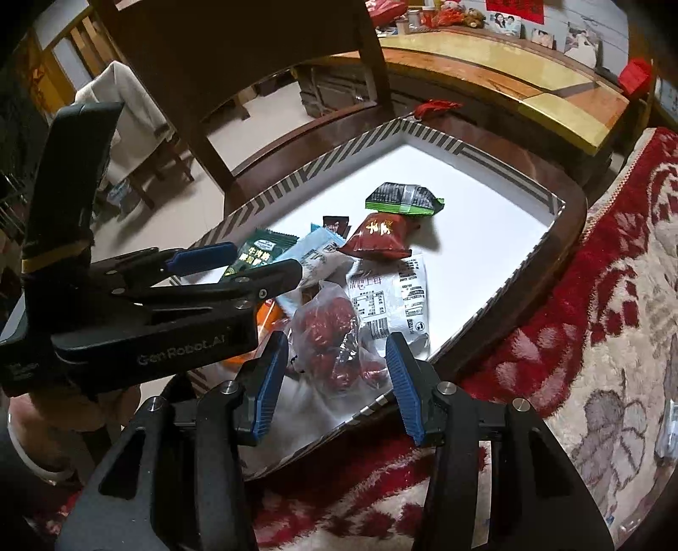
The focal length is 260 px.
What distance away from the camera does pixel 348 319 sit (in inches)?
5.85

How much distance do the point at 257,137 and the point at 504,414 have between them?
168.0 cm

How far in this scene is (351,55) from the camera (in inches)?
24.93

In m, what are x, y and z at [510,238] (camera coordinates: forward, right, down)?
(0.191, 0.154, -0.034)

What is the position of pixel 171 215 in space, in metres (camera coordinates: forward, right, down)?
(1.177, -0.878, -0.335)

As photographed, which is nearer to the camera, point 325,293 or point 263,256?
point 325,293

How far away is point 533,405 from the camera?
0.423 feet

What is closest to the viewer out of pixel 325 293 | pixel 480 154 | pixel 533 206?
pixel 325 293

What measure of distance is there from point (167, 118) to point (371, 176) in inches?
11.36

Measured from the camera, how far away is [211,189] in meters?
1.182

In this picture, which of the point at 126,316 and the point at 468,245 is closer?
the point at 126,316

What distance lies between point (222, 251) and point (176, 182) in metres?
1.637

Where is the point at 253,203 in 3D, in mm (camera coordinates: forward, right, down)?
(255, -85, -77)

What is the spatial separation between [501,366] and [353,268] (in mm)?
140

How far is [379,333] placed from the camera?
0.165m

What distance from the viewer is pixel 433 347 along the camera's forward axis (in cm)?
16.6

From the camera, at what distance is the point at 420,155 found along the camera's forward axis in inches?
10.93

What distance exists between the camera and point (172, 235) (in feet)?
3.543

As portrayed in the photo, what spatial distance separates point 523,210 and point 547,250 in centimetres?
4.7

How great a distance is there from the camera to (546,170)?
0.717 feet

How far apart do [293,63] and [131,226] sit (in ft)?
5.309

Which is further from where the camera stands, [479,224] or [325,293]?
[479,224]

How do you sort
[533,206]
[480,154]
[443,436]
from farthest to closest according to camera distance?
1. [480,154]
2. [533,206]
3. [443,436]
